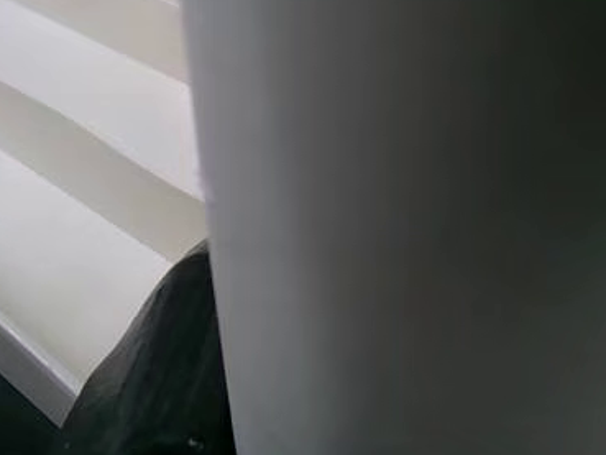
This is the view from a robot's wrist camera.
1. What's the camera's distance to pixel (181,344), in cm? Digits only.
6.4
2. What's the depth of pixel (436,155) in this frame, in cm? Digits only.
4.8
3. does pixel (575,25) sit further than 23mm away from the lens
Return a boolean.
true
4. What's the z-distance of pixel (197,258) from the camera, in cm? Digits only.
7.4
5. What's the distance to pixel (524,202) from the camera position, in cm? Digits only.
4.8
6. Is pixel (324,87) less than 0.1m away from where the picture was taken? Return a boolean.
true
